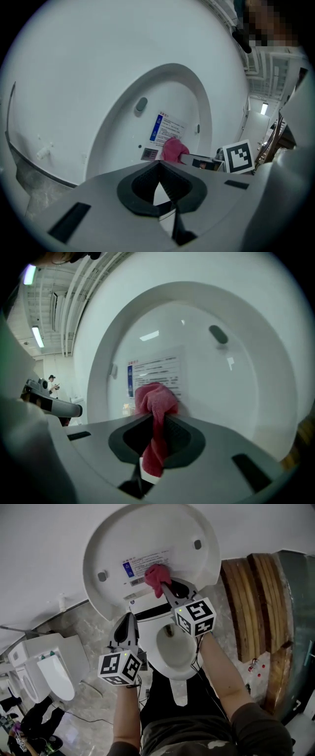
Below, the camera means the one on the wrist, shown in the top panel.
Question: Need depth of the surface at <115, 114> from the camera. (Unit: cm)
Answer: 14.4 centimetres.

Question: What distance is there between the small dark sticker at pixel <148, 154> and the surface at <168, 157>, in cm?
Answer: 6.3 centimetres.

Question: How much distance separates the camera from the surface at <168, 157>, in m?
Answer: 0.221 metres.

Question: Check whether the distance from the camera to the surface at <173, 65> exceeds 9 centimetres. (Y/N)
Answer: Y.

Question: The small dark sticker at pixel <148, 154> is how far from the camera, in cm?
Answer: 21.3 centimetres.

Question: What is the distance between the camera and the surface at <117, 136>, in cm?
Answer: 16.0 centimetres.

